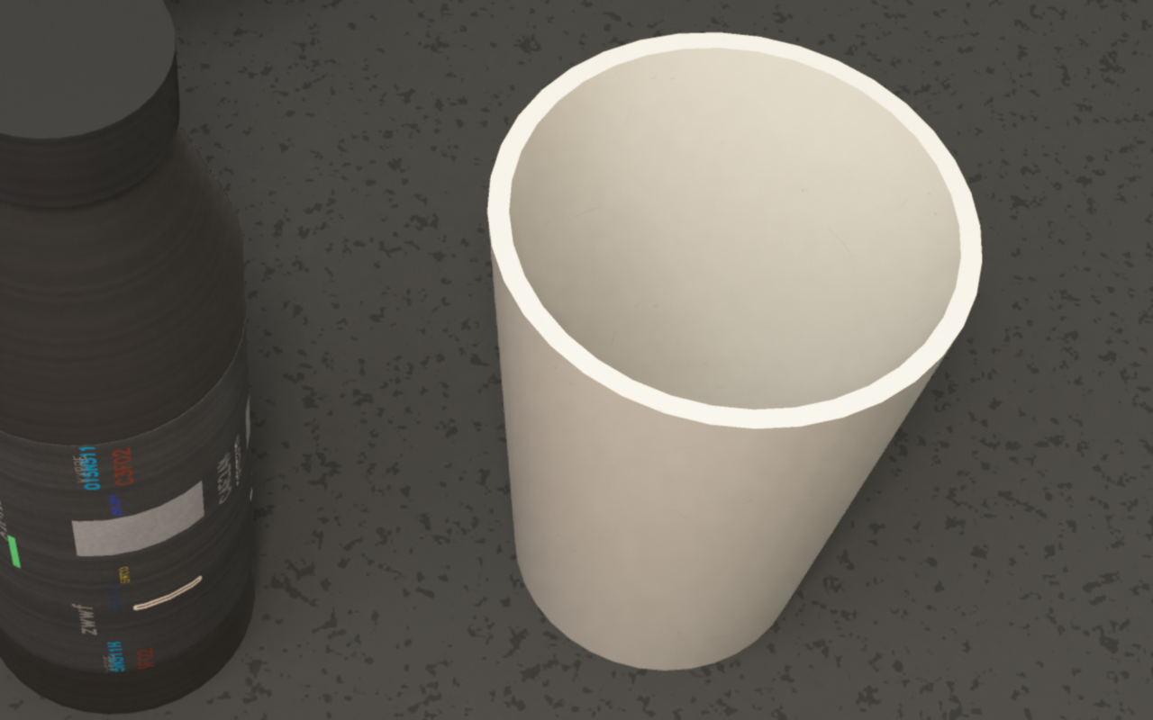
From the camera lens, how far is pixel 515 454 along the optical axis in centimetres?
36.9

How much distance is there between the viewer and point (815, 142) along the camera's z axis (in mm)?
365

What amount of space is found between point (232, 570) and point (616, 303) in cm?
7.7

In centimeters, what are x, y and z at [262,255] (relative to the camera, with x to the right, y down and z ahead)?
(-5.8, -1.9, 44.0)

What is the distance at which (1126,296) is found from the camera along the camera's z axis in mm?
454

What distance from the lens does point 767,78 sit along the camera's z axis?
36.0 centimetres

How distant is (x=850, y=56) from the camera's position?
483mm

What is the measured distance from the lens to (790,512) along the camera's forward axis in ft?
1.139

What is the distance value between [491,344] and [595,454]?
0.099 m

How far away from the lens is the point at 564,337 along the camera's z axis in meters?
0.323

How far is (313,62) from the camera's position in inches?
18.43

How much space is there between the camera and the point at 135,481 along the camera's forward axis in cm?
32.9

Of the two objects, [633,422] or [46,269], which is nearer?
[46,269]

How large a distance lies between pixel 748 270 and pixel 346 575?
8.6cm

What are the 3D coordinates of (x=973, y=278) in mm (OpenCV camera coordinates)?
(56, -12, 336)

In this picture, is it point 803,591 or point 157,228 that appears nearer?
point 157,228

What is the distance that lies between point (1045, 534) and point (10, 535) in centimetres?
18.3

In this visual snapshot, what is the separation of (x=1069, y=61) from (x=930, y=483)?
0.363 ft

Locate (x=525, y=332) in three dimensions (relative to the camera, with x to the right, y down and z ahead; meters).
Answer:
(-0.007, -0.004, 0.329)

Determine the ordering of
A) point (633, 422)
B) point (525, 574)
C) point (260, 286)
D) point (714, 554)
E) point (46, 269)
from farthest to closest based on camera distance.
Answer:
1. point (260, 286)
2. point (525, 574)
3. point (714, 554)
4. point (633, 422)
5. point (46, 269)

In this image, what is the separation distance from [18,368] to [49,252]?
19mm

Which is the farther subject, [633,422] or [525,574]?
[525,574]

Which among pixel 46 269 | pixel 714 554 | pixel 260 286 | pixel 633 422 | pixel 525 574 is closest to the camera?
pixel 46 269
